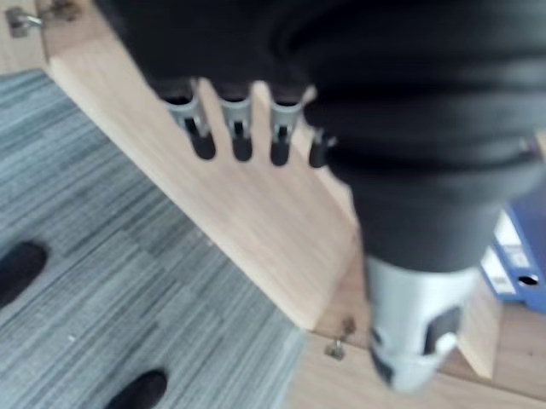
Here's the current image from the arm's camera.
Of pixel x=246, y=336 and pixel x=397, y=38, which sits deeper in the scene?
pixel x=246, y=336
From where the camera stands, is pixel x=119, y=322 or pixel x=235, y=286 closer?
pixel x=119, y=322
Give the depth of pixel x=60, y=240 relative to the camera. Answer in cm.
45.9
Which is nearer in depth, pixel x=167, y=71 or pixel x=225, y=381?
pixel x=167, y=71
